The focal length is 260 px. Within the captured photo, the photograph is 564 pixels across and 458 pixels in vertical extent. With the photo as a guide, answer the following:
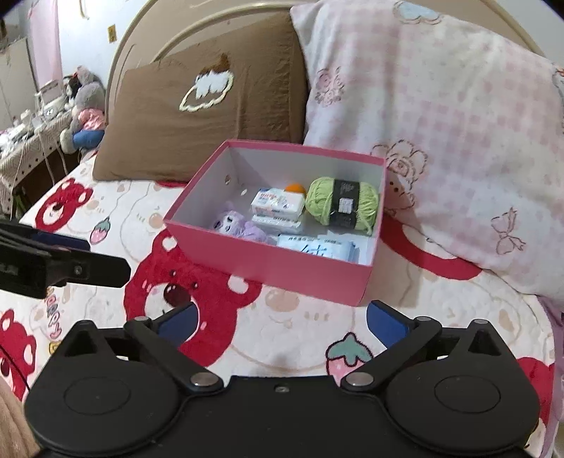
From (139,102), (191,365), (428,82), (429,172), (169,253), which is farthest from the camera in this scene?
(139,102)

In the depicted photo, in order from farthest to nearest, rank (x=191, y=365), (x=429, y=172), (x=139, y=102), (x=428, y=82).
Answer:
(x=139, y=102)
(x=429, y=172)
(x=428, y=82)
(x=191, y=365)

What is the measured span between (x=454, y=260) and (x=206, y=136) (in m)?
0.502

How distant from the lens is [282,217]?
406 mm

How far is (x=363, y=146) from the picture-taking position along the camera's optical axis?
15.27 inches

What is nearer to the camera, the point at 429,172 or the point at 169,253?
the point at 429,172

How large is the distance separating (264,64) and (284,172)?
209 mm

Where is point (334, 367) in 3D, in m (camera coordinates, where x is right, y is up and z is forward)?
(0.065, -0.149, 0.295)

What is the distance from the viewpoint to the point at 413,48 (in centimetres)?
26.1

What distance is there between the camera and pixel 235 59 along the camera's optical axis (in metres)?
0.403

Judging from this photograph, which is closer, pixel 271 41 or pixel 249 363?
pixel 249 363

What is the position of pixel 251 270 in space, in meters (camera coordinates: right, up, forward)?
(-0.041, -0.033, 0.358)

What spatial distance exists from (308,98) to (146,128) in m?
0.386

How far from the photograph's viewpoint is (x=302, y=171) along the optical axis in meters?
0.438

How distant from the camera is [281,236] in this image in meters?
0.415

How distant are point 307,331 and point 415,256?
0.670 ft

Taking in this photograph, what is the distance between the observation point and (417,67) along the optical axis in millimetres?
275

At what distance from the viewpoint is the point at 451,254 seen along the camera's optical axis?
14.45 inches

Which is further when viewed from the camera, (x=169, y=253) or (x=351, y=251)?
(x=169, y=253)

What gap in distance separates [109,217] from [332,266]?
20.88 inches

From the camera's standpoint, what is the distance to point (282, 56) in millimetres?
381

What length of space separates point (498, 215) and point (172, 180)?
0.642 m

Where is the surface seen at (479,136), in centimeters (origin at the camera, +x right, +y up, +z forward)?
(28.6, 15.9, 27.7)
